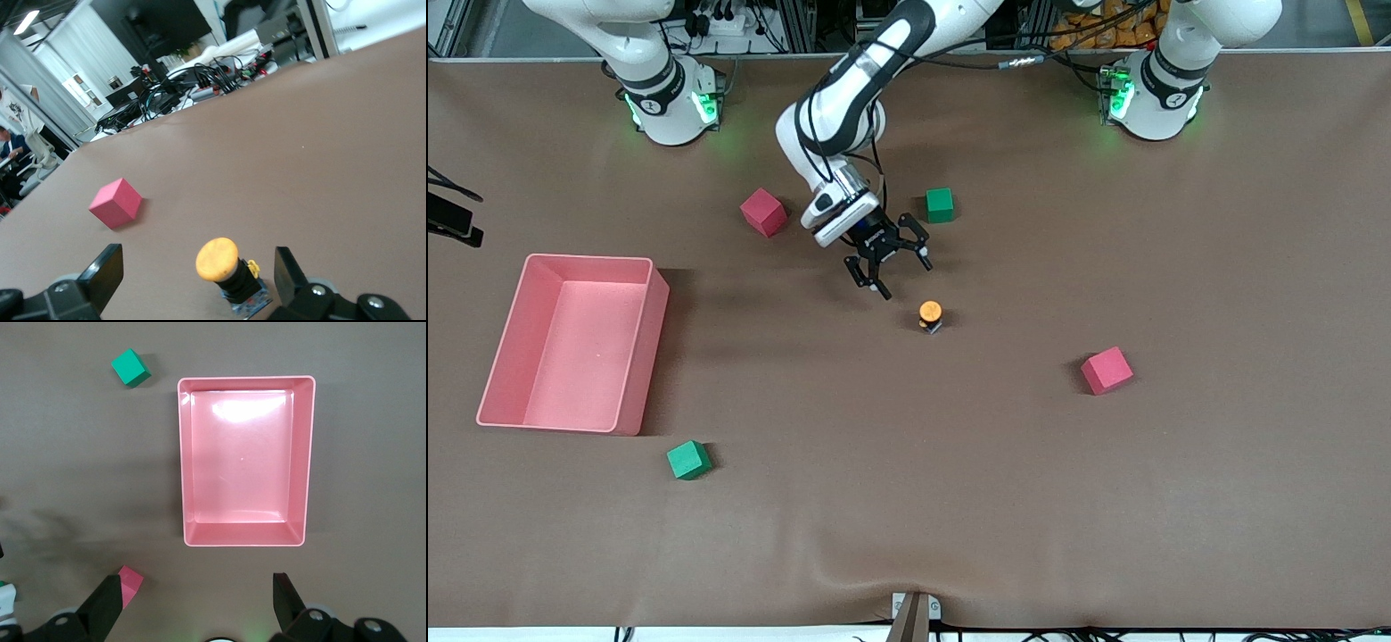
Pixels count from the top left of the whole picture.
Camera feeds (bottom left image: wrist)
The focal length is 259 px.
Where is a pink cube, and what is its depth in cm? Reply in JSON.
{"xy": [127, 582], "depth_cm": 60.9}
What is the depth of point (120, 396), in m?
0.554
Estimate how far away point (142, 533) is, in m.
0.628
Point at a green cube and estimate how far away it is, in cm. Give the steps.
Position in the image: (131, 367)
Endpoints: (119, 377), (142, 360)
Size in pixels = √((142 - 119)² + (377 - 360)²) = 29 px
Actual size ≈ 5.6 cm
Depth = focal length · actual size / size in pixels = 259 · 5.6 / 29 = 50.0 cm
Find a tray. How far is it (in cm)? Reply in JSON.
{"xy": [306, 462], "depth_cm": 48.0}
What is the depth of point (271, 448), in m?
0.568
